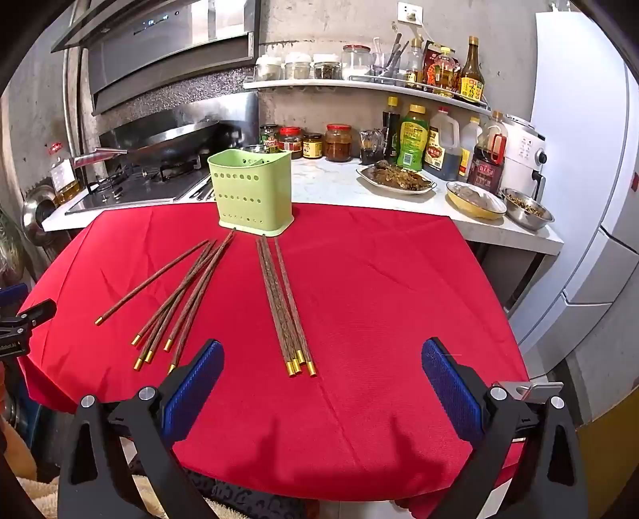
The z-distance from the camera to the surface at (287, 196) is 42 cm.
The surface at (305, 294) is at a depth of 32 cm.
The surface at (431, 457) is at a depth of 17 cm.
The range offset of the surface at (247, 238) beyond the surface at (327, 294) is 9 cm.
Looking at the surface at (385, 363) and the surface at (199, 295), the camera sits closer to the surface at (385, 363).
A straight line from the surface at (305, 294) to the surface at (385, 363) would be 14 cm long.
